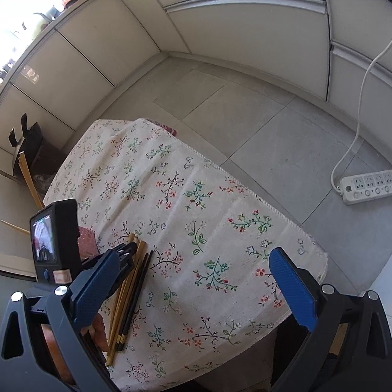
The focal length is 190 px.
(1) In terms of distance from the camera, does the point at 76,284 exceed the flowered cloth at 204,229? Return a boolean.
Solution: false
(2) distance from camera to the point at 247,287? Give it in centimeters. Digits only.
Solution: 19.1
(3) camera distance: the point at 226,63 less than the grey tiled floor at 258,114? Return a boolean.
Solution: false
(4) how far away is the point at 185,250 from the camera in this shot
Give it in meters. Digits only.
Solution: 0.242
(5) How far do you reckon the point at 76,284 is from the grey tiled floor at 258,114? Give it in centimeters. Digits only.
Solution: 67.4
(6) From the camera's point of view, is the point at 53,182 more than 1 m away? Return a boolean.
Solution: false
